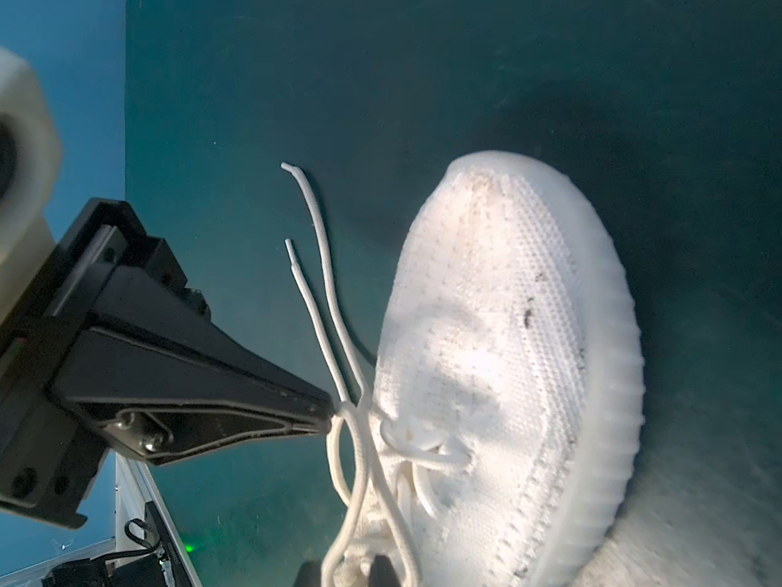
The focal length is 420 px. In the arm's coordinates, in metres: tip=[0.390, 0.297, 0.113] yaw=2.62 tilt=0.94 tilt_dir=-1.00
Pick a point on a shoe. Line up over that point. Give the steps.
Shoe: at (497, 420)
Going straight down, the gripper lands at: (492, 493)
Offset right in the picture ~ 0.002 m
Offset up in the picture ~ 0.023 m
Picture right, in the arm's axes = (cos(yaw), sin(yaw)) = (cos(2.62), sin(2.62)) = (-0.867, 0.498)
Picture up, in the arm's axes = (-sin(yaw), cos(yaw)) = (-0.498, -0.867)
Move = offset right * picture right + offset up * picture up = 0.002 * (-0.867, 0.498) + 0.023 * (-0.498, -0.867) = (-0.013, -0.019) m
Goal = tip + move = (0.390, 0.297) + (-0.013, -0.019) = (0.377, 0.278) m
Distance to move = sqrt((-0.013)**2 + (-0.019)**2) = 0.023 m
Lined up before the move (within 0.02 m)? 0.023 >= 0.02, so no
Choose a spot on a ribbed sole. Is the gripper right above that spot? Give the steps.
Ribbed sole: at (613, 417)
Going straight down, the gripper lands at: (492, 493)
Offset right in the picture ~ 0.028 m
Offset up in the picture ~ 0.027 m
Picture right, in the arm's axes = (cos(yaw), sin(yaw)) = (cos(2.62), sin(2.62)) = (-0.867, 0.498)
Picture up, in the arm's axes = (-sin(yaw), cos(yaw)) = (-0.498, -0.867)
Move = offset right * picture right + offset up * picture up = 0.028 * (-0.867, 0.498) + 0.027 * (-0.498, -0.867) = (-0.038, -0.009) m
Goal = tip + move = (0.390, 0.297) + (-0.038, -0.009) = (0.352, 0.288) m
Distance to move = sqrt((-0.038)**2 + (-0.009)**2) = 0.039 m
Lined up (within 0.02 m)? 0.039 >= 0.02, so no
